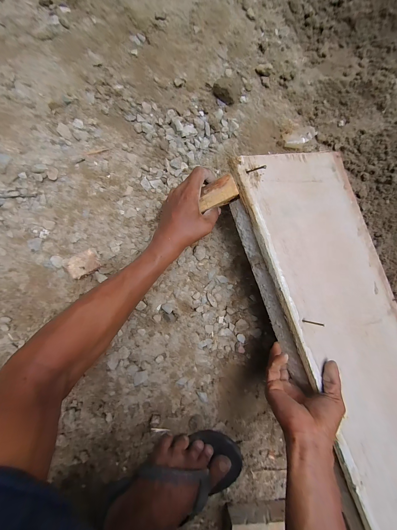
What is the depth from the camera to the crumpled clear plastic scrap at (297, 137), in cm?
49.5
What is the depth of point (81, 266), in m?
0.358
